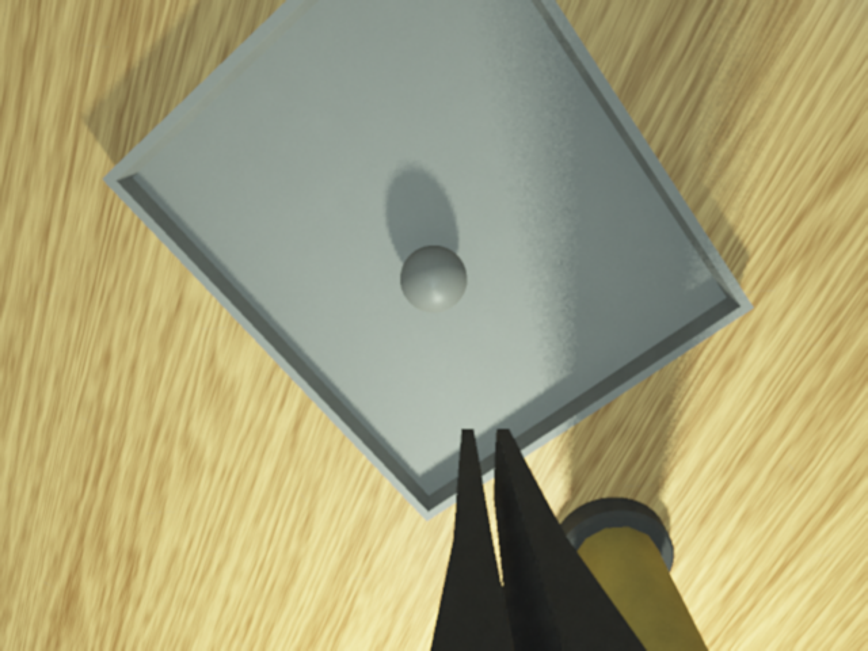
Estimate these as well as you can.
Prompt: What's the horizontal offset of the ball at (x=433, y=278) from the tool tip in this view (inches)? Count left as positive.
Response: 0.5

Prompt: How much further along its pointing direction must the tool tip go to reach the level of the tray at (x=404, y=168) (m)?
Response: 0.277

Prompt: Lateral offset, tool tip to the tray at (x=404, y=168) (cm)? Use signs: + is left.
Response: 3.0

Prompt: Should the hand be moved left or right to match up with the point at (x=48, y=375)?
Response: left

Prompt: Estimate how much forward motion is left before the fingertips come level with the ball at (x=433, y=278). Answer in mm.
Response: 233

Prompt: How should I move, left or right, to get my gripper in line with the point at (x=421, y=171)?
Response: left

